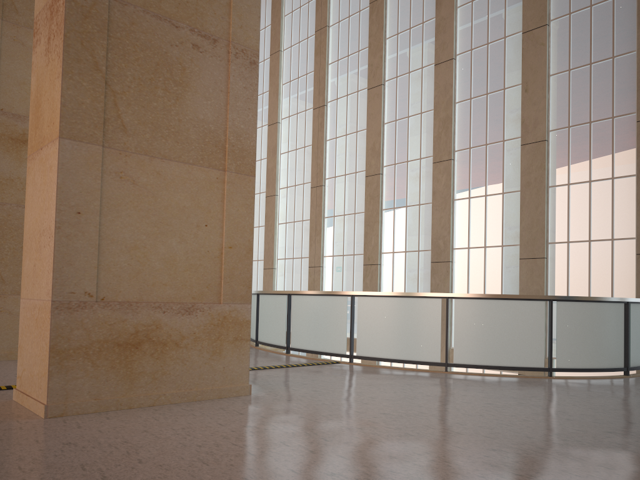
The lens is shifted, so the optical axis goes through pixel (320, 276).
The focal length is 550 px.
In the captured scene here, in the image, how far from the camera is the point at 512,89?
57.3 feet

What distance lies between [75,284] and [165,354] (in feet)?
5.27

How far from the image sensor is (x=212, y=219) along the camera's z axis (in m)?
8.49

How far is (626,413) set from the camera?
8.15 m

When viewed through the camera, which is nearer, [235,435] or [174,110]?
[235,435]

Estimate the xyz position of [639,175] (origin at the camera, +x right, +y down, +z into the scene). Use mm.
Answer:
(8349, -2636, 14445)

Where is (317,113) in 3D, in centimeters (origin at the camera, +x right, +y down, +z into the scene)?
(-10, -714, 2427)

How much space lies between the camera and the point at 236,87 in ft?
28.8

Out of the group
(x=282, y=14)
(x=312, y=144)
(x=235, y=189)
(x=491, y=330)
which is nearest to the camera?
(x=235, y=189)

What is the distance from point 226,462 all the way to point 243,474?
0.38 meters

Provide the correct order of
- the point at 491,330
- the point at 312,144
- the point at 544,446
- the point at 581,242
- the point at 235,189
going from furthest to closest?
the point at 312,144 → the point at 581,242 → the point at 491,330 → the point at 235,189 → the point at 544,446

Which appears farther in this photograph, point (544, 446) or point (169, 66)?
point (169, 66)

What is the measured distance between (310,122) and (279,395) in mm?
18283

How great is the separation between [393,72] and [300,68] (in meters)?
5.98

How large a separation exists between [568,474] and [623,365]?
8502 millimetres

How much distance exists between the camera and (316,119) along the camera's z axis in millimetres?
24310

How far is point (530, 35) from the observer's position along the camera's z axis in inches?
667

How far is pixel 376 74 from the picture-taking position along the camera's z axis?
2172 centimetres

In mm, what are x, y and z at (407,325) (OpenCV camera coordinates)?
(2026, 1146, 12758)

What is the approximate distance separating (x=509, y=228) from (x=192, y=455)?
1427cm

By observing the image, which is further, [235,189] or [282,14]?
[282,14]

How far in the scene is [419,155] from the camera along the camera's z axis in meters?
20.1

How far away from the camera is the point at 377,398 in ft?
29.0
